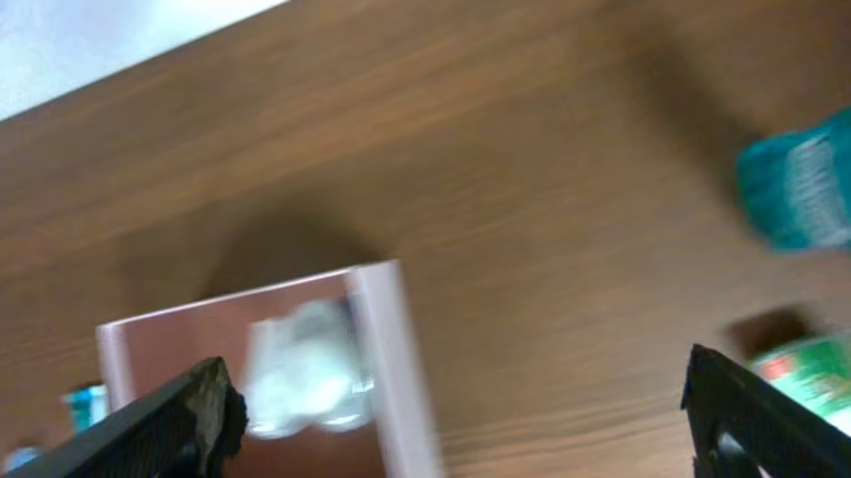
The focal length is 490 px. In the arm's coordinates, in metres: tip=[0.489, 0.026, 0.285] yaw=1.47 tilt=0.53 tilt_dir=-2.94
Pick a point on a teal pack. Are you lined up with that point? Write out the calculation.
Teal pack: pixel (830, 177)
Spot straight below the gripper: (505, 279)
Gap right in the picture: about 0.172 m
Gap up in the picture: about 0.063 m
Picture right, in the arm's axes = (cos(yaw), sin(yaw)) = (cos(1.47), sin(1.47)) = (0.101, 0.995)
Picture up, in the arm's axes = (-sin(yaw), cos(yaw)) = (-0.995, 0.101)
Move = gap right * picture right + gap up * picture up = 0.172 * (0.101, 0.995) + 0.063 * (-0.995, 0.101) = (-0.045, 0.178) m
New position = tip + move = (0.489, 0.026) + (-0.045, 0.178) = (0.444, 0.204) m
Length of the move = sqrt((-0.045)^2 + 0.178^2) = 0.184 m
Lined up (within 0.02 m)? 0.184 >= 0.02, so no
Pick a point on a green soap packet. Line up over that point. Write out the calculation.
Green soap packet: pixel (810, 369)
Spot straight below the gripper: (505, 279)
Gap right in the picture: about 0.198 m
Gap up in the picture: about -0.052 m
Picture right, in the arm's axes = (cos(yaw), sin(yaw)) = (cos(1.47), sin(1.47)) = (0.101, 0.995)
Picture up, in the arm's axes = (-sin(yaw), cos(yaw)) = (-0.995, 0.101)
Move = gap right * picture right + gap up * picture up = 0.198 * (0.101, 0.995) + (-0.052) * (-0.995, 0.101) = (0.072, 0.192) m
New position = tip + move = (0.489, 0.026) + (0.072, 0.192) = (0.561, 0.218) m
Length of the move = sqrt(0.072^2 + 0.192^2) = 0.205 m
Lined up already (within 0.02 m)? 0.205 >= 0.02, so no
